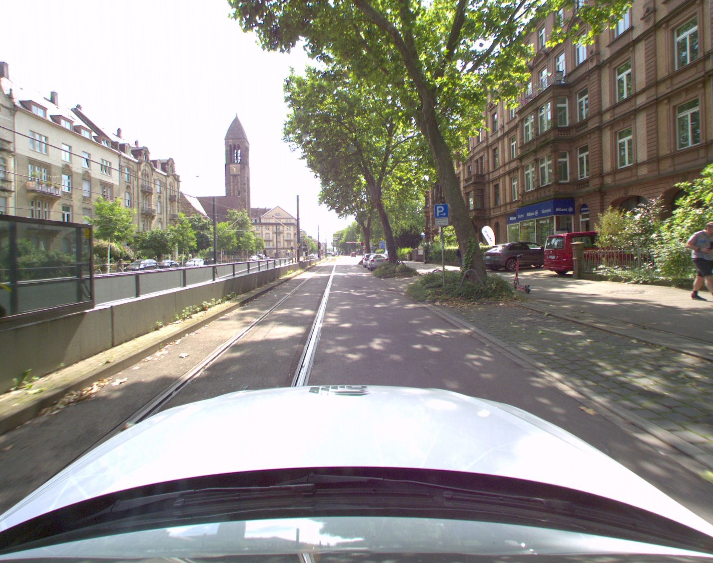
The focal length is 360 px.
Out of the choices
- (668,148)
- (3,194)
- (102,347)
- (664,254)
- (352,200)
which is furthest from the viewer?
(352,200)

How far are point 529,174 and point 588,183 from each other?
565 cm

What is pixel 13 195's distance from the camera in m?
30.6

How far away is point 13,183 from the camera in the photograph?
30.6 meters

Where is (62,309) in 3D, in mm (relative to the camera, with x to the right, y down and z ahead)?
(-3685, 346, 4246)

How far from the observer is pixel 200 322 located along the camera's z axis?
752 centimetres

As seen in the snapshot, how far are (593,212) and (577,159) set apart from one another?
3964mm

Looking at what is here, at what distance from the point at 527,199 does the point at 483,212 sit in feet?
34.6

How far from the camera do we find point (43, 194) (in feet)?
109

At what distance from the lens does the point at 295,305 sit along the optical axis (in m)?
10.5

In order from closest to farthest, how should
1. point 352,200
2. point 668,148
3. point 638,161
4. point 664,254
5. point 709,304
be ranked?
point 709,304, point 664,254, point 668,148, point 638,161, point 352,200

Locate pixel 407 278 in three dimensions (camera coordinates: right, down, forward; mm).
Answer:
(2804, -216, 20390)

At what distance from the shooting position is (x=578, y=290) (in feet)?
38.4

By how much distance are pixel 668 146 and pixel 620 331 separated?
1742 cm

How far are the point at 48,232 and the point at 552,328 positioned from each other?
149 ft

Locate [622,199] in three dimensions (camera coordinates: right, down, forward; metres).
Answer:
(15.39, -4.79, 21.43)

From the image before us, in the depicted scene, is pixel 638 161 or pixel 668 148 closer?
pixel 668 148

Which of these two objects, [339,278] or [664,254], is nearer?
[664,254]

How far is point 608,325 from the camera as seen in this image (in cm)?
665

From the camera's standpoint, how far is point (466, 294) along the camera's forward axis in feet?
34.7

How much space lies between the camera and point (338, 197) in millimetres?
45309

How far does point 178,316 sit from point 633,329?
338 inches

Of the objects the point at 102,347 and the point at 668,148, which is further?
the point at 668,148
